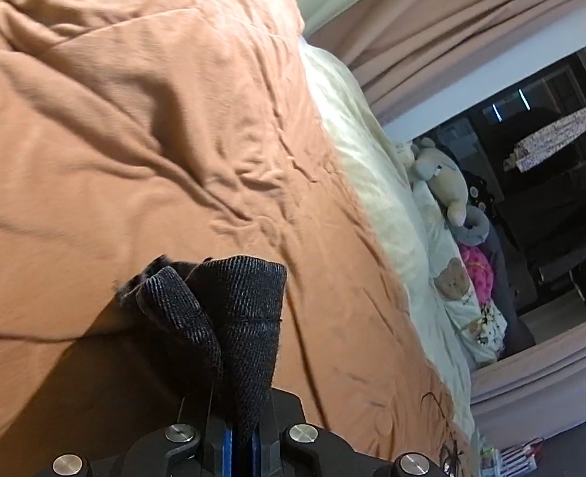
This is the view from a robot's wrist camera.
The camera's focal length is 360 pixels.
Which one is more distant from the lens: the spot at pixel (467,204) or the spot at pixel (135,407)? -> The spot at pixel (467,204)
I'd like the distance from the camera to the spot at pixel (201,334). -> 9.0 cm
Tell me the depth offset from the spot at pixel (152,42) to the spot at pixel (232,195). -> 15.0 cm
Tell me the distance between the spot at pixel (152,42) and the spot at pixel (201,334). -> 33.4 cm
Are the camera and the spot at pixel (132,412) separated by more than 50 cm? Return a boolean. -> False
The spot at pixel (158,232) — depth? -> 34.0 cm
